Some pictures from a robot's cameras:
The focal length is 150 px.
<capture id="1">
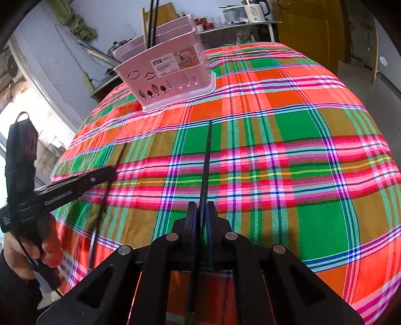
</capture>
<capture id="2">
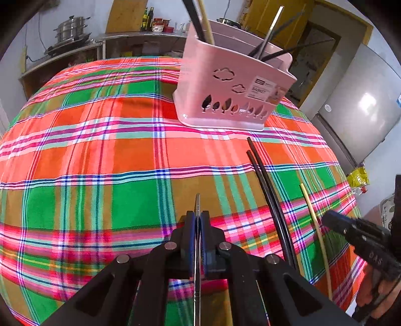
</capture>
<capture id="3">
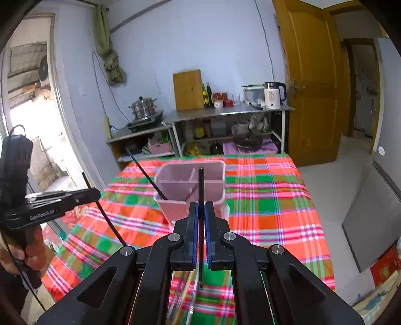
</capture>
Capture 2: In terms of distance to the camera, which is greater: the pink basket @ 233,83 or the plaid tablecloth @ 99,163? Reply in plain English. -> The pink basket.
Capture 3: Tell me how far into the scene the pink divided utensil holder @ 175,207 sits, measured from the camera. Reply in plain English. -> It's about 31.0 cm away.
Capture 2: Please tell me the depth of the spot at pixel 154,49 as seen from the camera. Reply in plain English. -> Somewhere near 102.2 cm.
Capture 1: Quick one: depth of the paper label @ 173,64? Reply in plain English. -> It's about 19.2 cm away.
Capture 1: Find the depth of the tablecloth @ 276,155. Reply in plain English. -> I'd say 13.1 cm.
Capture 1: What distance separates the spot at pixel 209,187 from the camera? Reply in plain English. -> Depth: 13.9 cm.
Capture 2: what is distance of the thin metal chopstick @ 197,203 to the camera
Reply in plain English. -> Approximately 13.1 cm.
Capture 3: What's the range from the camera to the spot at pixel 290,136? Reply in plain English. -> Its depth is about 136.9 cm.
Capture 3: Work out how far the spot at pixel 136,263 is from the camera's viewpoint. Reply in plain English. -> About 6.3 cm.
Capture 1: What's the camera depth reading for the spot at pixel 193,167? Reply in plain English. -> Around 15.8 cm.
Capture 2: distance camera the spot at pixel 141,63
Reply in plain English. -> 31.5 cm or so.
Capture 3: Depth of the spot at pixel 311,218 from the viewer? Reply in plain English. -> Roughly 28.8 cm from the viewpoint.
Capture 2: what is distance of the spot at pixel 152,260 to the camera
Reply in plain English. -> About 6.8 cm.
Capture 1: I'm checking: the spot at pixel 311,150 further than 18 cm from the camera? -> nope
